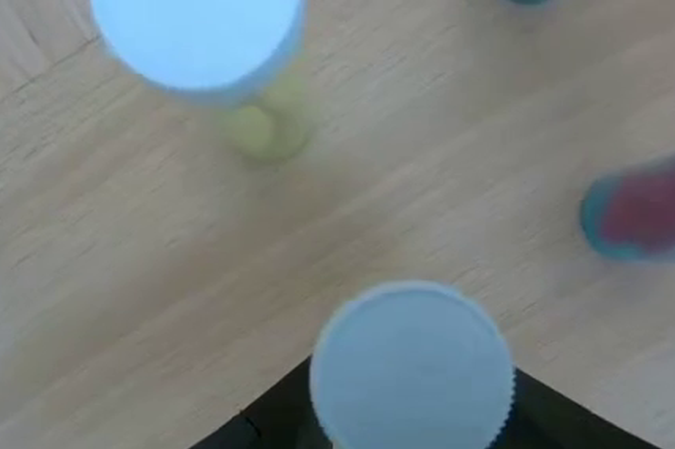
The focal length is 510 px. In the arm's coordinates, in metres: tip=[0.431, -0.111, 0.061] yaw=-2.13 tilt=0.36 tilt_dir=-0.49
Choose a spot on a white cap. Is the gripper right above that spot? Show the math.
White cap: at (210, 46)
Going straight down, the gripper lands at: (395, 359)
Error right in the image ≈ -0.027 m
Error up in the image ≈ 0.047 m
Image right, in the arm's axes = (cos(yaw), sin(yaw)) = (cos(-2.13), sin(-2.13)) = (-0.531, -0.848)
Image up, in the arm's axes = (-sin(yaw), cos(yaw)) = (0.848, -0.531)
Move = error right × image right + error up × image up = -0.027 × (-0.531, -0.848) + 0.047 × (0.848, -0.531) = (0.054, -0.002) m
Target = tip + move = (0.431, -0.111) + (0.054, -0.002) = (0.485, -0.113) m
Length of the move = √(0.054² + (-0.002)²) = 0.054 m
Lined up (within 0.02 m)? 0.054 ≥ 0.02, so no
